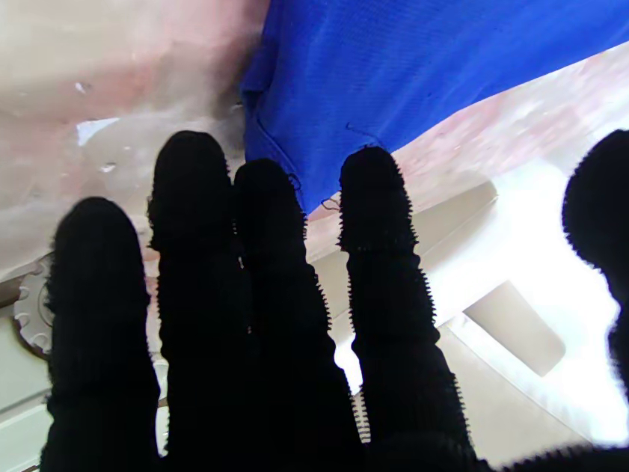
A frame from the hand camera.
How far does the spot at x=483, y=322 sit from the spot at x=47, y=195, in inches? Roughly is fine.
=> 21 inches
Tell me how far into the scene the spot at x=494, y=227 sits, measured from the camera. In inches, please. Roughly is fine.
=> 24 inches
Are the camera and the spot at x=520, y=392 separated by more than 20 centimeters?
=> yep
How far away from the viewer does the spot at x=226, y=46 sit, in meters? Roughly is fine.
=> 0.14 meters
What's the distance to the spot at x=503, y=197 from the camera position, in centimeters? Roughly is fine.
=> 65 centimeters
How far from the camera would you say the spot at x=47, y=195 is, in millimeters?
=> 159 millimeters
